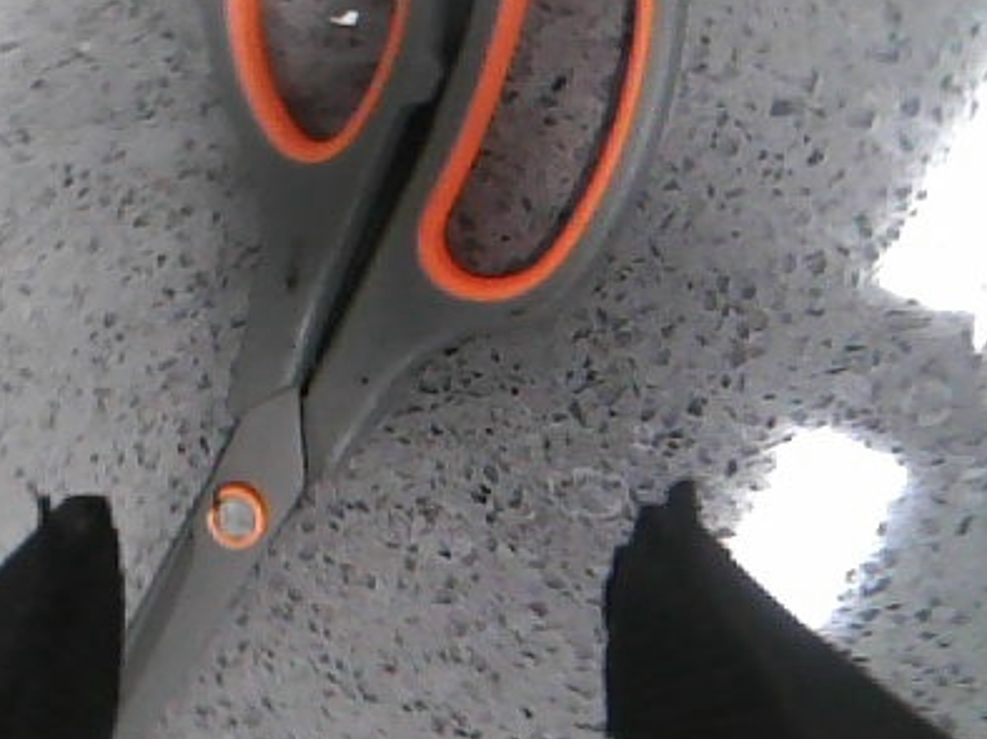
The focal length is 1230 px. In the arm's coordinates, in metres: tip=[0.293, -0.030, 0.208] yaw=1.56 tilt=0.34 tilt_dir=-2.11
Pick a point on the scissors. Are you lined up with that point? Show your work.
Scissors: pixel (361, 281)
Going straight down, the gripper lands at: (525, 343)
Gap right in the image ≈ -0.026 m
Gap up in the image ≈ 0.010 m
Image right, in the arm's axes = (cos(yaw), sin(yaw)) = (cos(1.56), sin(1.56)) = (0.011, 1.000)
Image up, in the arm's axes = (-sin(yaw), cos(yaw)) = (-1.000, 0.011)
Move = gap right · image right + gap up · image up = -0.026 · (0.011, 1.000) + 0.010 · (-1.000, 0.011) = (-0.010, -0.026) m
Target = tip + move = (0.293, -0.030) + (-0.010, -0.026) = (0.283, -0.056) m
Length of the move = √((-0.010)² + (-0.026)²) = 0.028 m
Lined up (within 0.02 m)? 0.028 ≥ 0.02, so no
